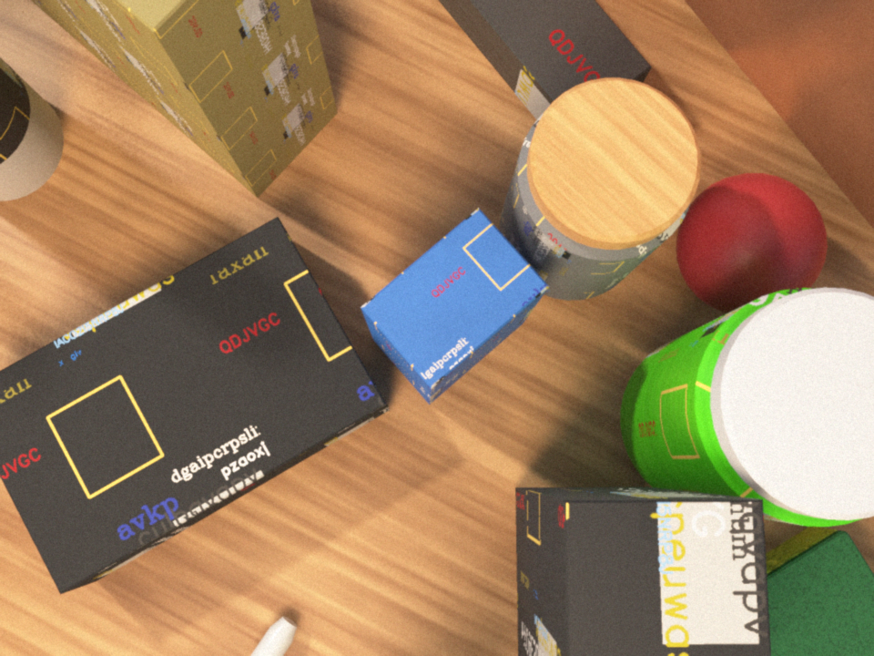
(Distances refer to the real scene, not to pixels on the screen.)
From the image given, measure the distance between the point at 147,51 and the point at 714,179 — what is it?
0.928 feet

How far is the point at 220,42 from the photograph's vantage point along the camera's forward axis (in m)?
0.320

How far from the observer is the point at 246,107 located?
37.4 centimetres

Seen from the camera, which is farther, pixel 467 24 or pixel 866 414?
pixel 467 24

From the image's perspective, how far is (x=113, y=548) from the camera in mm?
391

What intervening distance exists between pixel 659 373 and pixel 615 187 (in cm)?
8.5

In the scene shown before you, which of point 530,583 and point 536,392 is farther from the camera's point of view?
point 536,392

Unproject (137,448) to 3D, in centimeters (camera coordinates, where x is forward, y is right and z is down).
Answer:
(39.7, -13.0, 5.2)

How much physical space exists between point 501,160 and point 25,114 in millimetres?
226

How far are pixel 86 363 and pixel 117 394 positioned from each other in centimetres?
2.0

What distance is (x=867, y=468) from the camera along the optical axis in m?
0.298

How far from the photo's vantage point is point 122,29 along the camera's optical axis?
0.325 metres

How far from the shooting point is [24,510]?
1.289ft

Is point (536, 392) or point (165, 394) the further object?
point (536, 392)

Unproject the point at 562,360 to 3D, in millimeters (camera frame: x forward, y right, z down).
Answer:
(451, 62, 16)

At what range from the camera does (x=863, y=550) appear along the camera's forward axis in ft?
1.442

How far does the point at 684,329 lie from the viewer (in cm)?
45.4
